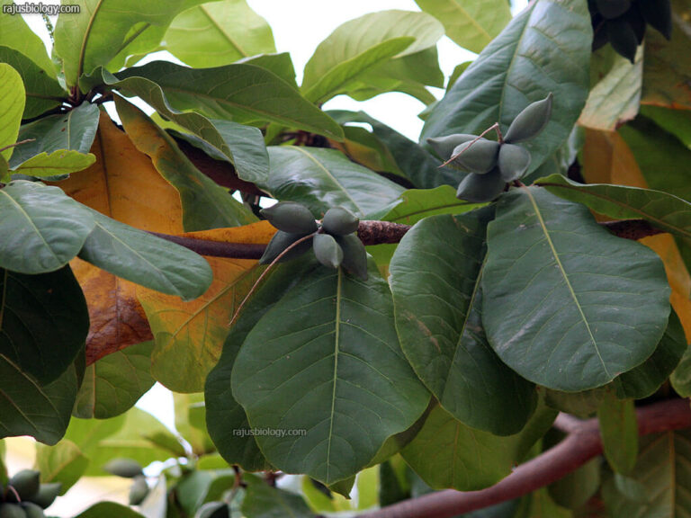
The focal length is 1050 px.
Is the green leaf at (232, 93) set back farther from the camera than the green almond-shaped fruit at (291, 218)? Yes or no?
yes
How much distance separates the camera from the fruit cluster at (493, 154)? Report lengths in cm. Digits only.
95.1
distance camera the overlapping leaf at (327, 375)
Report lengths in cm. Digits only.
88.9
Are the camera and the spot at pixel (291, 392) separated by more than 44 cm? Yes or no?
yes
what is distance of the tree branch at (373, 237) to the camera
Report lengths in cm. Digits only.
97.2
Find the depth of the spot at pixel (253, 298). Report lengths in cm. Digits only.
98.3
